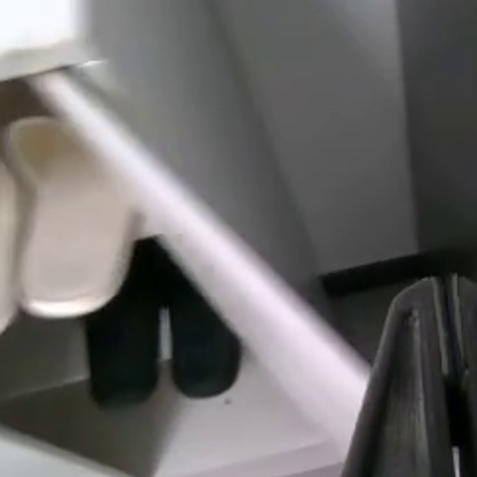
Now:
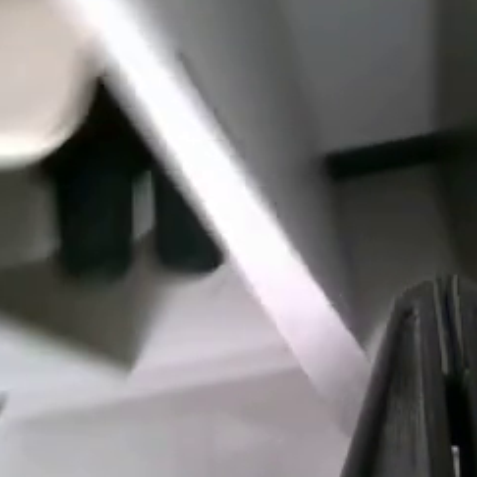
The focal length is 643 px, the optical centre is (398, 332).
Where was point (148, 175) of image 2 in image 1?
[168, 310]
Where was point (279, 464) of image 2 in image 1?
out of view
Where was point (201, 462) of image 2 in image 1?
out of view
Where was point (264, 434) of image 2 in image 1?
out of view
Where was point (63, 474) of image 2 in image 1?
out of view
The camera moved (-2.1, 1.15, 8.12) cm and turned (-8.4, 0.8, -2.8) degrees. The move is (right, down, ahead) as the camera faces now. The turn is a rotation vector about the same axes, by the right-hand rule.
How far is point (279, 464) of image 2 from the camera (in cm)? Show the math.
In image 1: out of view, so can't triangulate
Estimated depth ≈ 93.3 cm
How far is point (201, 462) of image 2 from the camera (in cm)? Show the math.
In image 1: out of view, so can't triangulate
Estimated depth ≈ 93.9 cm
